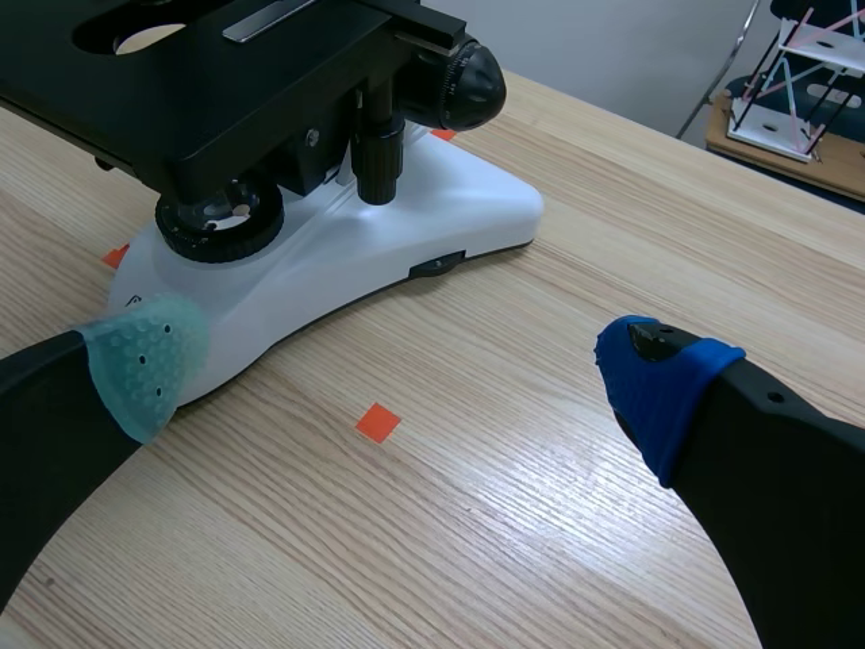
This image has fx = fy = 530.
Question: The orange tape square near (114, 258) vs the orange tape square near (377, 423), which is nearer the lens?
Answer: orange tape square near (377, 423)

